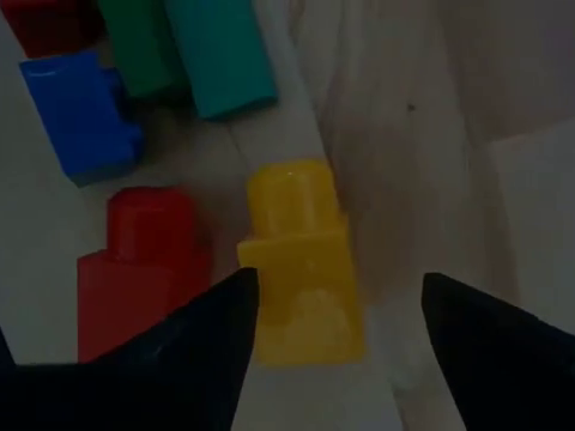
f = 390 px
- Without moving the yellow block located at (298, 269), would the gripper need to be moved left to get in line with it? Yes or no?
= yes
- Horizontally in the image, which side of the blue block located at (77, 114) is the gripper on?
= right
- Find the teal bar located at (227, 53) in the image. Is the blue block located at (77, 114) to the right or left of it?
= left
